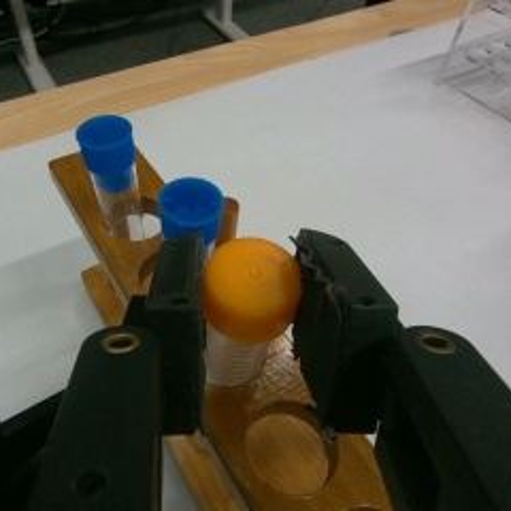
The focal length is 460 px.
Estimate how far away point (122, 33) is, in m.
1.800
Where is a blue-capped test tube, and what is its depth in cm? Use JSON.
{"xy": [105, 135], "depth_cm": 13.4}
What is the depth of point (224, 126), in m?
0.347
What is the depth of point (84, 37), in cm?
177.0
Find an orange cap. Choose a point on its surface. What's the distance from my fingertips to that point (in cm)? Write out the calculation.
Where the fingertips would meet: pixel (245, 287), depth ≈ 11.4 cm
Orange cap: pixel (252, 273), depth ≈ 8.8 cm
Ahead = object depth - fingertip depth = 8.8 - 11.4 = -2.6 cm
Right of the fingertips ≈ -0.1 cm
Down from the fingertips ≈ -0.4 cm
Distance = sqrt(ahead^2 + right^2 + down^2) = sqrt((-2.6)^2 + (-0.1)^2 + (-0.4)^2) = 2.6 cm
